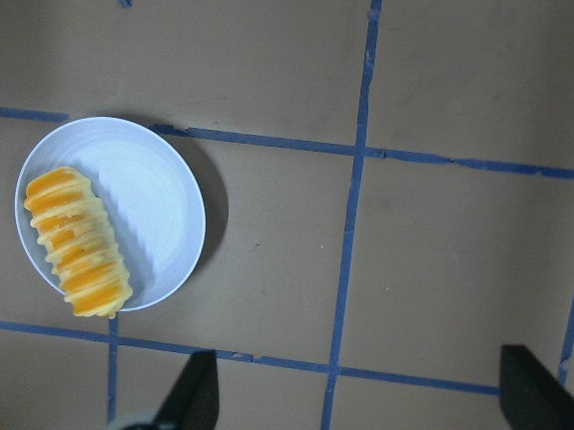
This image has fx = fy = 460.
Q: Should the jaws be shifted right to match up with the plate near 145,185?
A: No
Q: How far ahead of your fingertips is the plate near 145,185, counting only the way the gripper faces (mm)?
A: 331 mm
